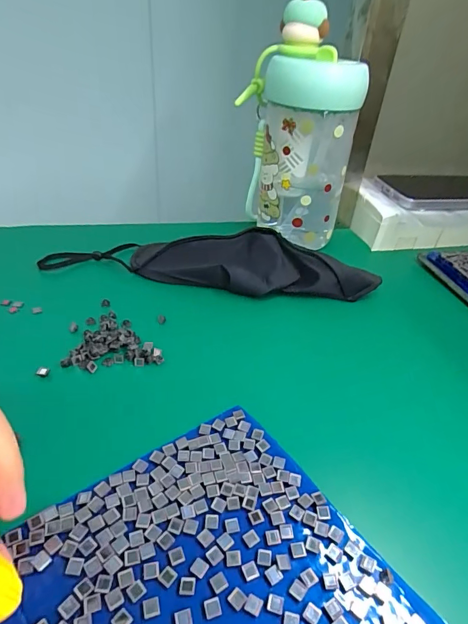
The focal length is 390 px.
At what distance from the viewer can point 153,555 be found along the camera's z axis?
16.2 cm

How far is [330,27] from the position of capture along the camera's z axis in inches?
12.43

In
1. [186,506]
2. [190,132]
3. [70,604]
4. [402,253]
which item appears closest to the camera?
[70,604]

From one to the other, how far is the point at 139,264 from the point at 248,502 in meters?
0.229

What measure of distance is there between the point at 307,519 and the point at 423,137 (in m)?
0.427

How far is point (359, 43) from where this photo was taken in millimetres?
342

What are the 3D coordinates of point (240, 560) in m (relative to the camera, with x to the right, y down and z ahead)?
(0.003, 0.107, 0.161)

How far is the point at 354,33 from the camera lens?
1.121 feet

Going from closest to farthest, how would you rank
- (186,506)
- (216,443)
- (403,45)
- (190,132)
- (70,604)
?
1. (70,604)
2. (186,506)
3. (216,443)
4. (403,45)
5. (190,132)

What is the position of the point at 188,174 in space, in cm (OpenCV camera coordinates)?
(-7.8, -23.4, 68.2)

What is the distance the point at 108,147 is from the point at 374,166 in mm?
385

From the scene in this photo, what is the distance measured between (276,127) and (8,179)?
493 millimetres

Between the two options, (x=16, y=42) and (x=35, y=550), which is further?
(x=16, y=42)

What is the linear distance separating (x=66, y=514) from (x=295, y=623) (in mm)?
109

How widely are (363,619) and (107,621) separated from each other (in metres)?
0.100

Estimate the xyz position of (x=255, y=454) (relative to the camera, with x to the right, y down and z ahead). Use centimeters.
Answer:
(1.2, 7.6, 20.4)

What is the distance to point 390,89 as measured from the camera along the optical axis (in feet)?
1.207

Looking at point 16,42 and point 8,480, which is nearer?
point 8,480

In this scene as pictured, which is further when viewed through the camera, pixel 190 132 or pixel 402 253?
pixel 190 132

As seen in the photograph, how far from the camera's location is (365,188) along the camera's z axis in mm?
428

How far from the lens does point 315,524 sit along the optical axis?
175 mm

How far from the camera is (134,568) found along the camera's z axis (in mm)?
158

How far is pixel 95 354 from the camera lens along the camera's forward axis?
25.6 centimetres
